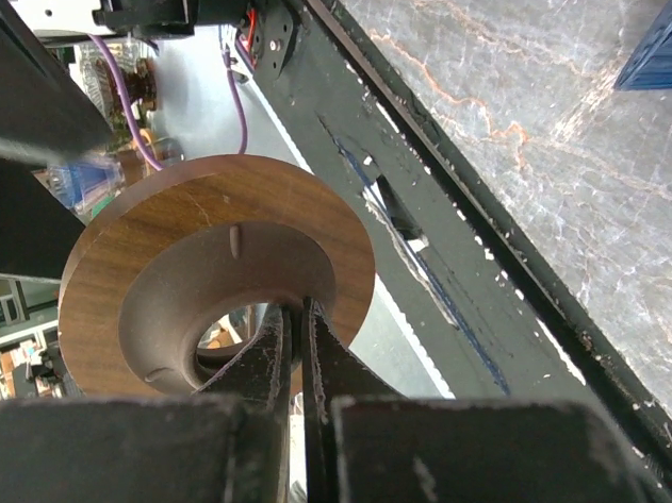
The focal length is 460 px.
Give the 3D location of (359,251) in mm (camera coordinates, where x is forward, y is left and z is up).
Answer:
(145, -7, 0)

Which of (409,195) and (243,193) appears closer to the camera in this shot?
(243,193)

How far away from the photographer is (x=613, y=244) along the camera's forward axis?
9.77 inches

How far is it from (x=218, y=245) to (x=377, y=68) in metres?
0.281

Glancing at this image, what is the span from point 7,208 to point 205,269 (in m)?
0.092

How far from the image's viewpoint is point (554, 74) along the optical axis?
0.248 meters

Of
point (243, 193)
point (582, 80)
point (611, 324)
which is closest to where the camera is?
point (243, 193)

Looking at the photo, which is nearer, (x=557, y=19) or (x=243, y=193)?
(x=243, y=193)

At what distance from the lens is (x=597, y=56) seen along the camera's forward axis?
0.751 ft

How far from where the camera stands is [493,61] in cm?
27.3

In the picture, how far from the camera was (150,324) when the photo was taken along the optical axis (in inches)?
5.02

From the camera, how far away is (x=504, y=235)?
306 mm

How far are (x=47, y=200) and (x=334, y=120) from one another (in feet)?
0.919

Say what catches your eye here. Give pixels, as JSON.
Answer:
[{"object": "wooden ring", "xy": [174, 227]}]

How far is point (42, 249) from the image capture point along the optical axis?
15.8cm

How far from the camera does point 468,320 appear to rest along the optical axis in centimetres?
34.5

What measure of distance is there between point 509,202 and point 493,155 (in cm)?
3.1

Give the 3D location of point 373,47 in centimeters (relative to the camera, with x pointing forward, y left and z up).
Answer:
(35.5, -2.8, 15.7)
